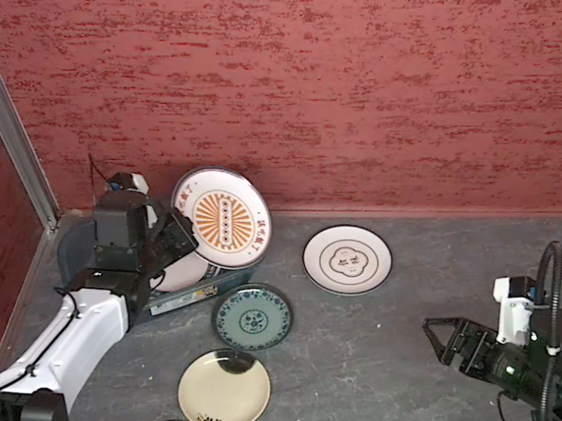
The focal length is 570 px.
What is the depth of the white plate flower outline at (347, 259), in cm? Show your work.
Physical size ~ 18.8 cm
Edges: (301, 259), (393, 259)
Size in the image = 393 - 301 = 92 px
Distance from the camera = focal length * physical size / size in the image = 570 * 18.8 / 92 = 116.5 cm
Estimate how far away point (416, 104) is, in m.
1.066
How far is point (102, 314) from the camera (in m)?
0.606
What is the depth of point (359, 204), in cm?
127.4
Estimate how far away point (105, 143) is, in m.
1.144
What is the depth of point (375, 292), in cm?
112.1
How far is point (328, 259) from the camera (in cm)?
116.4
